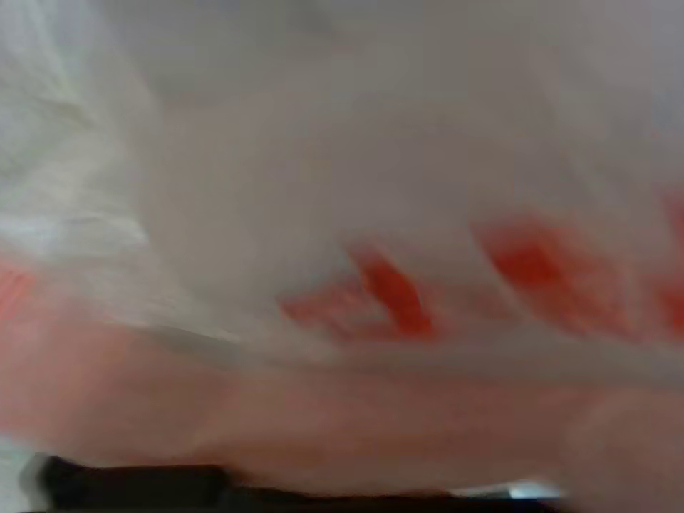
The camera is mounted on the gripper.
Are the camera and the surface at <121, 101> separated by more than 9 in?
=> Yes.
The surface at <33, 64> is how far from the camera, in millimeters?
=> 327 mm.
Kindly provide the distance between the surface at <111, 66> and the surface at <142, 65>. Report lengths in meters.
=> 0.021 m.
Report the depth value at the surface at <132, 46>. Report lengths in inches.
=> 12.5 in.
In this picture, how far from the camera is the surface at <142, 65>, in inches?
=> 12.7 in.
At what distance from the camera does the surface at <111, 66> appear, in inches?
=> 12.8 in.
